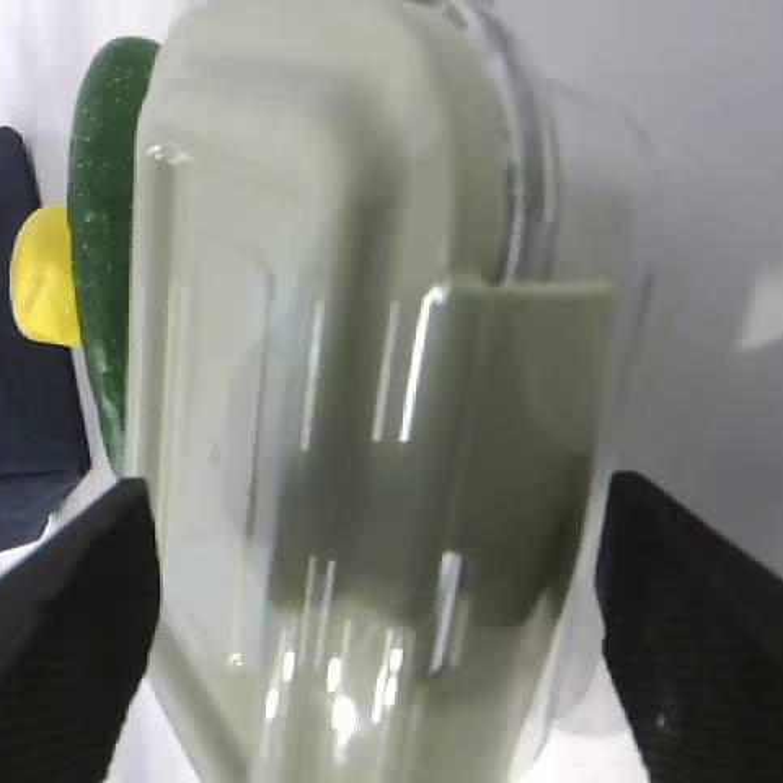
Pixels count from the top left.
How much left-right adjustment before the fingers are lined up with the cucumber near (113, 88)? Left: 7.8 cm
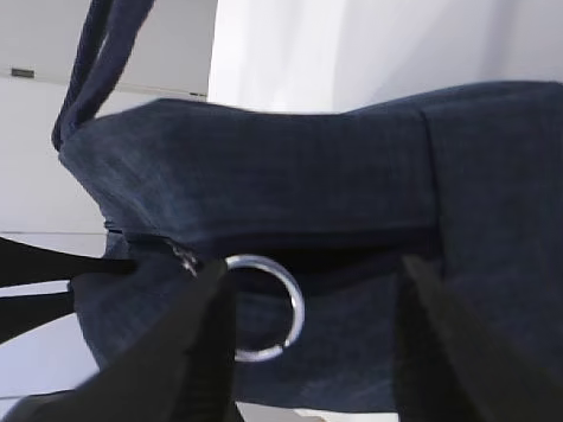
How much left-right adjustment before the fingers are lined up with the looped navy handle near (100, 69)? Left: 7.2 cm
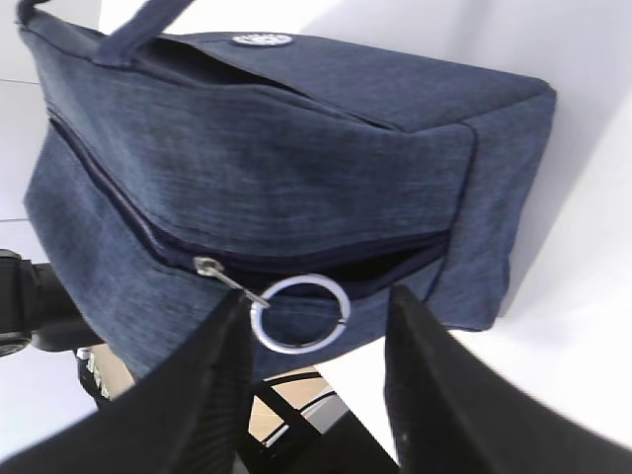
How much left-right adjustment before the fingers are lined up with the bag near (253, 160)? Left: 1.6 cm
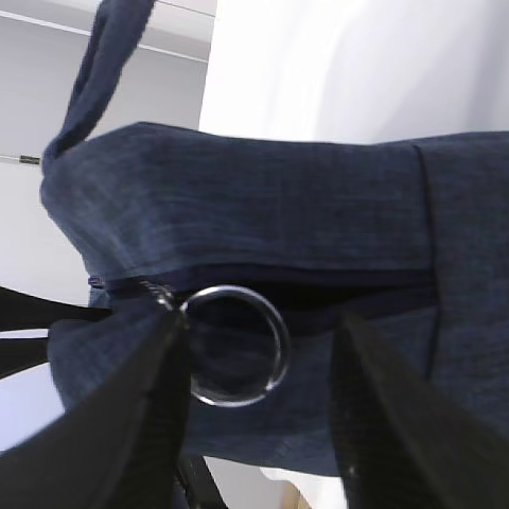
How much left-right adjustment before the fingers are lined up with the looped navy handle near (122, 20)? Left: 4.4 cm
